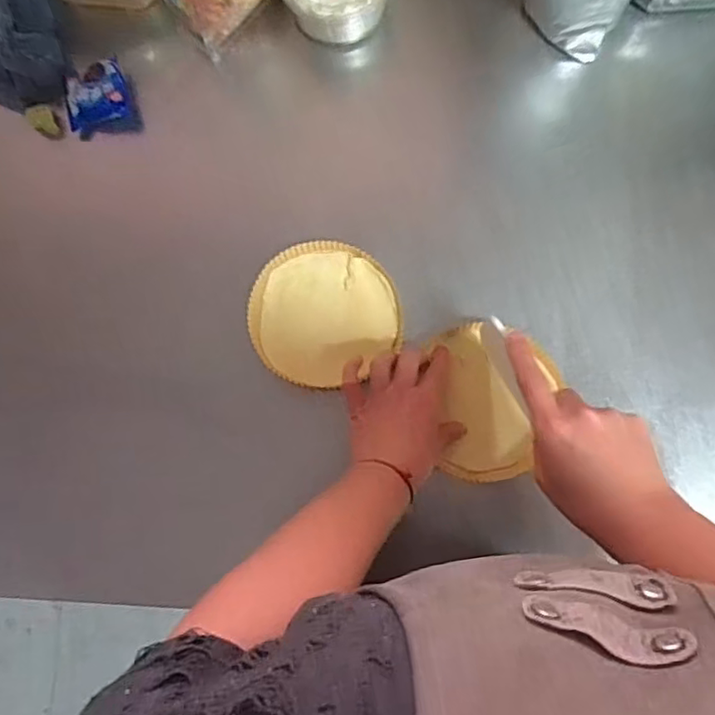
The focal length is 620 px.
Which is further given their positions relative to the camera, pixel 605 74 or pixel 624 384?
pixel 605 74

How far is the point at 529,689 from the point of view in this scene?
0.679 feet

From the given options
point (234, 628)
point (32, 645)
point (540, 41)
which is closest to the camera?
point (234, 628)

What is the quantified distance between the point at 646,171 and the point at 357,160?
1.043ft

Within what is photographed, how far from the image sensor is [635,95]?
64.0cm

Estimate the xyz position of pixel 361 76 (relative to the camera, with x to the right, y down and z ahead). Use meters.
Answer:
(0.004, -0.315, 0.692)

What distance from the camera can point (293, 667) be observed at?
0.220 metres

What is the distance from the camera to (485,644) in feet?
0.731

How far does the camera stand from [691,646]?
9.07 inches

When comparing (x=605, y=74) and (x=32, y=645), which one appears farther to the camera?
(x=32, y=645)

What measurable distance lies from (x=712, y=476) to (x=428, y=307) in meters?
0.309

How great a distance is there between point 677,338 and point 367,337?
0.983ft

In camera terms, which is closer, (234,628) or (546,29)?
(234,628)

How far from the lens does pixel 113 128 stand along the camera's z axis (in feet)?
2.192

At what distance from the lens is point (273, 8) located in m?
0.661

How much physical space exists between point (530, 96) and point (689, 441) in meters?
0.383

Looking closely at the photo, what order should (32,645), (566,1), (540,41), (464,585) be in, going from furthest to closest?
(32,645) > (540,41) > (566,1) > (464,585)

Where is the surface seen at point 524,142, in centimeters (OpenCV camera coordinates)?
(17.2, -22.2, 63.8)

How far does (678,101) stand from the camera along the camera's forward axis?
2.097 ft

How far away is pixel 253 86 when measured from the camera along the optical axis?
704 mm

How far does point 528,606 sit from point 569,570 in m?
0.047

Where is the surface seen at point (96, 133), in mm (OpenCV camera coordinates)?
(-282, -243, 670)
